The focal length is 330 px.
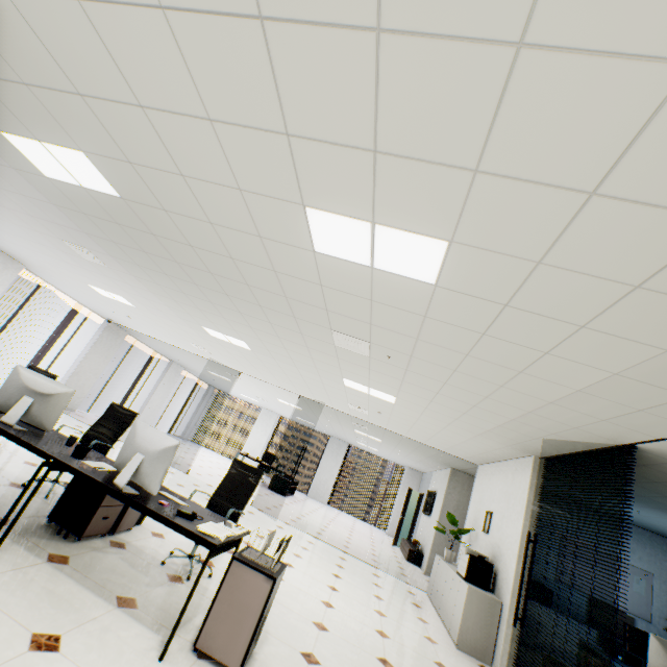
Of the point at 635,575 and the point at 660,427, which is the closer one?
the point at 660,427

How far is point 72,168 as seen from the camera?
120 inches

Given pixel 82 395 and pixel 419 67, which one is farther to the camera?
pixel 82 395

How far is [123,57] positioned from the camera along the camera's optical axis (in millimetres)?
1781

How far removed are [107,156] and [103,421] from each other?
12.2 ft

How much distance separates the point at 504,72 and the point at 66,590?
412 centimetres

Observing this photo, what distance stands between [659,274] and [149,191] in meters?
3.57

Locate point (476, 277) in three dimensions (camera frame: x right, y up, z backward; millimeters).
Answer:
(960, 374, -2234)

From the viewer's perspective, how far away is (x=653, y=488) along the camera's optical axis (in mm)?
4652

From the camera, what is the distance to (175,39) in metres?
1.58

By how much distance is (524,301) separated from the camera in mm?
2260

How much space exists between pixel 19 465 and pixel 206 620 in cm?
387

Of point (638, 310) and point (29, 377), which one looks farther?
point (29, 377)

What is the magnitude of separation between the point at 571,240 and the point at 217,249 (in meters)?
2.93

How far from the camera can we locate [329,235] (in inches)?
96.1

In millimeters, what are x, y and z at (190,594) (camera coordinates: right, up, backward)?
(-1021, -1859, -2375)

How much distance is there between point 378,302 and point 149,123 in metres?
2.12

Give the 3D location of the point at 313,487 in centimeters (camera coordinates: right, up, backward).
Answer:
(-99, -747, -1620)

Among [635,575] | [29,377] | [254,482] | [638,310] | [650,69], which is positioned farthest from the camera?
[635,575]

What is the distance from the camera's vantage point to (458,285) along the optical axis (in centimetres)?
238

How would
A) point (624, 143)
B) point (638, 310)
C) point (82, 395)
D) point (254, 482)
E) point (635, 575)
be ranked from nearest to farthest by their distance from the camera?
1. point (624, 143)
2. point (638, 310)
3. point (254, 482)
4. point (635, 575)
5. point (82, 395)

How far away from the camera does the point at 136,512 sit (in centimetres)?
394

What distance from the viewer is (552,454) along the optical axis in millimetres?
5109
